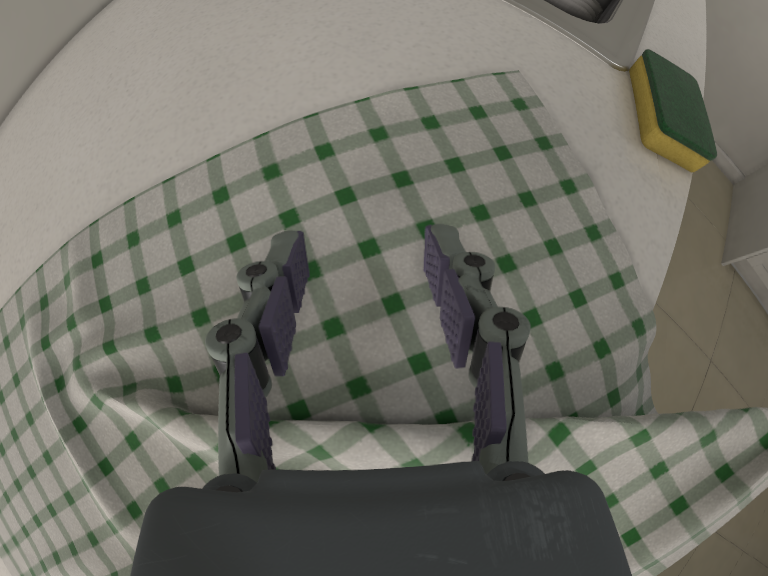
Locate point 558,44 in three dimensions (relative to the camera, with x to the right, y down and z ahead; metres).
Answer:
(0.147, -0.205, 0.232)

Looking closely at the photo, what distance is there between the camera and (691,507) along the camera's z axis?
0.123 metres

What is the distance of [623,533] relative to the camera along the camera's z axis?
5.70 inches

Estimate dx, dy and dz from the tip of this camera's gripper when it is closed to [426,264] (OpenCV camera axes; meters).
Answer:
(0.025, -0.004, 0.010)

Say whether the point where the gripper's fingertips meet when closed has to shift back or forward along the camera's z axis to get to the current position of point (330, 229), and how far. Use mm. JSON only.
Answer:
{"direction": "forward", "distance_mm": 55}

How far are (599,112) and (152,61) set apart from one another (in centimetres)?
36.6

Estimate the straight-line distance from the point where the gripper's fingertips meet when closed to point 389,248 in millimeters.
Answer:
57

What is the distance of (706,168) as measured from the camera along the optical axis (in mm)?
1268

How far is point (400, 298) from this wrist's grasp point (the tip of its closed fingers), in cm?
5.2

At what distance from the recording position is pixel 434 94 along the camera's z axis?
0.698ft

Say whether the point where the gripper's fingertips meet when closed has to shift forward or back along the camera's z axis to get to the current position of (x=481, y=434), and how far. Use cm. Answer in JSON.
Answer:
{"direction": "back", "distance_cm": 6.3}

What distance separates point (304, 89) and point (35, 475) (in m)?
0.355

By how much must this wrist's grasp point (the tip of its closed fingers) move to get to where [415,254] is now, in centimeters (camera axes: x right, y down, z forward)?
(2.4, -1.2, 5.4)

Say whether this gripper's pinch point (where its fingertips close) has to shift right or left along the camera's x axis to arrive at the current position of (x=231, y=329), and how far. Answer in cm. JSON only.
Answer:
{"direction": "left", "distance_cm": 3.6}

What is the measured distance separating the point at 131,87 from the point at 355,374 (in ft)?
0.948

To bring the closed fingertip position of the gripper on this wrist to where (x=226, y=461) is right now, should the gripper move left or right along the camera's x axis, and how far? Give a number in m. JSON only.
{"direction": "left", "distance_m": 0.028}

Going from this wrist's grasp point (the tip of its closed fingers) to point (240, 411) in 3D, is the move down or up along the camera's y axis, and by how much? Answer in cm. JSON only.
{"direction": "down", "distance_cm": 3.4}

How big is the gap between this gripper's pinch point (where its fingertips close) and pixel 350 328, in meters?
0.054

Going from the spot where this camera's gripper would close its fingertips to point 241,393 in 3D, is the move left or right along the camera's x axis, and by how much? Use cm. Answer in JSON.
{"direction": "left", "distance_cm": 2.7}

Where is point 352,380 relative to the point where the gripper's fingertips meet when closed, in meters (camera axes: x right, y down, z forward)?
(-0.009, 0.054, 0.041)
